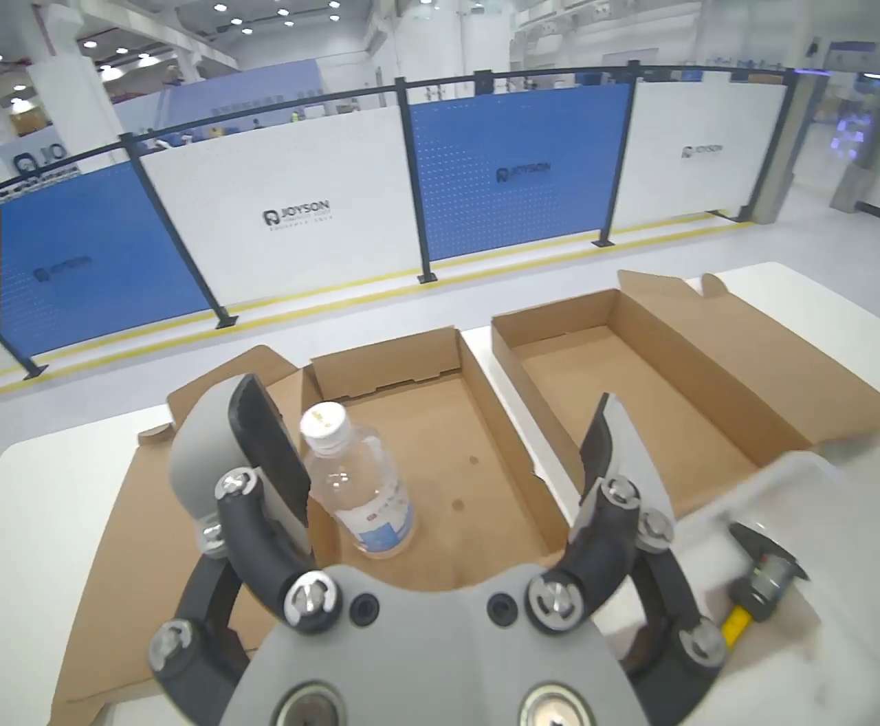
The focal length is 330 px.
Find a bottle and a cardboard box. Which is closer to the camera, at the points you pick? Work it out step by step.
Bottle: pixel (353, 472), depth ≈ 22.7 cm
Cardboard box: pixel (719, 389), depth ≈ 37.2 cm
Comparison: 22.7 < 37.2
Answer: bottle
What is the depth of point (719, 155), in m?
2.32
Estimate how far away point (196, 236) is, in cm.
197.9
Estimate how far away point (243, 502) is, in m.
0.08
